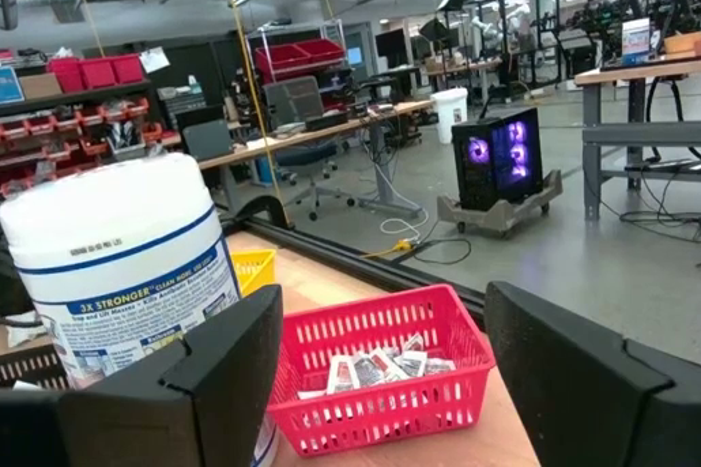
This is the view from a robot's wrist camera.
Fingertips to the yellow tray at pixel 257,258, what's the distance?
0.440 m
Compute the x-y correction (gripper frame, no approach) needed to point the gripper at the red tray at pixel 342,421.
left: 0.008 m and down: 0.165 m
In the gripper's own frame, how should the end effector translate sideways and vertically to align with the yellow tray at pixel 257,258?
left: 0.109 m and down: 0.171 m
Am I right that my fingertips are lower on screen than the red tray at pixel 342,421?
no
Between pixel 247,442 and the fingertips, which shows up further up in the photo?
the fingertips
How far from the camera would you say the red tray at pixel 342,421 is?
0.286 m
